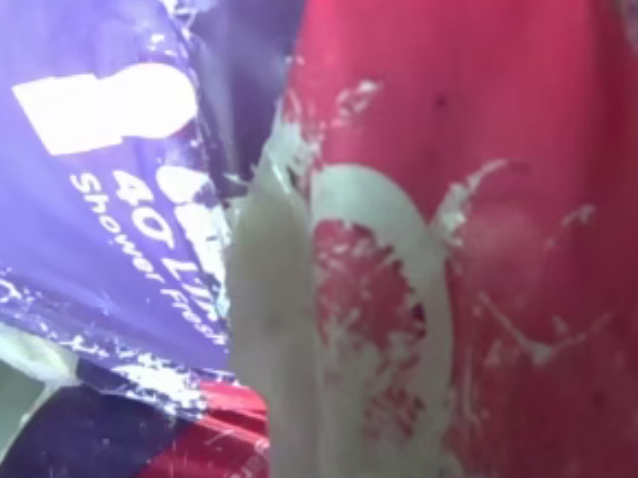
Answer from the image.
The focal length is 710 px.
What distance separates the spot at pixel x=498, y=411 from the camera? 6.4 cm
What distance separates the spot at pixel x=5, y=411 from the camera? 16.2 cm
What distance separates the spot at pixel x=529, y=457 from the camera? 6.3 cm
